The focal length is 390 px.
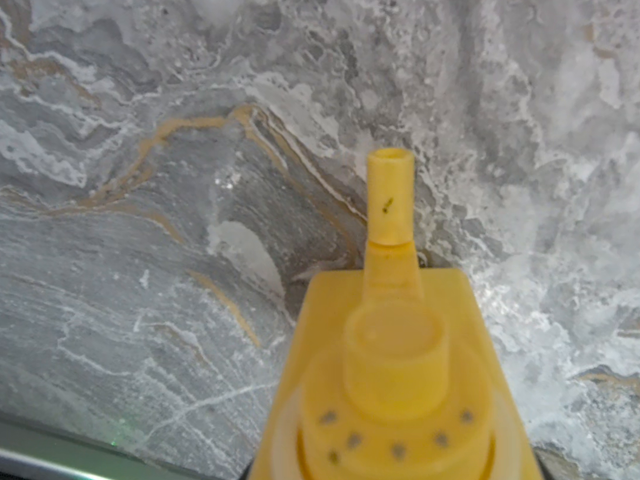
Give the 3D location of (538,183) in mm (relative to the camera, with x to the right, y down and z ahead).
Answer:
(61, -14, 100)

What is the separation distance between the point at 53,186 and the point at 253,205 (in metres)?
0.052

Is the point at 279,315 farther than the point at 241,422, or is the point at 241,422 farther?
the point at 241,422

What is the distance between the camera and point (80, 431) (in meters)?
0.161

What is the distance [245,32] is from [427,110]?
4.7 cm

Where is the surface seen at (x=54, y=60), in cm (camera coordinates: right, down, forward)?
(-6.2, -4.1, 10.6)

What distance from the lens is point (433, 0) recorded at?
8.6 cm

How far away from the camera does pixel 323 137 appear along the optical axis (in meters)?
0.104

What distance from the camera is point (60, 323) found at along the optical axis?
0.141m

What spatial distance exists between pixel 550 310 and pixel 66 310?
14.9cm

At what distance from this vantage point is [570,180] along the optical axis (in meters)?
0.098

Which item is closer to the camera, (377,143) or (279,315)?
(377,143)

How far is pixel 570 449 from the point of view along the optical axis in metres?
0.139

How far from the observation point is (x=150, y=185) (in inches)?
4.59

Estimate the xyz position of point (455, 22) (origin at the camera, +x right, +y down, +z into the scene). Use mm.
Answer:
(32, -48, 87)

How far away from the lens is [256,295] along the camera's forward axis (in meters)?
0.127

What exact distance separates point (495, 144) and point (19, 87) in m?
0.119

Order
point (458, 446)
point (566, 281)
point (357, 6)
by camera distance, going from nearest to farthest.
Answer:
point (458, 446) < point (357, 6) < point (566, 281)

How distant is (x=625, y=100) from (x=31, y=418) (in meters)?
0.210

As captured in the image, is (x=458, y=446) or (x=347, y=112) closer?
(x=458, y=446)

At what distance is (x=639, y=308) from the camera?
0.111 meters

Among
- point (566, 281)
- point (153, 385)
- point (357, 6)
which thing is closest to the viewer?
point (357, 6)

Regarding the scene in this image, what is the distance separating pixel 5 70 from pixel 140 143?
3.3 centimetres
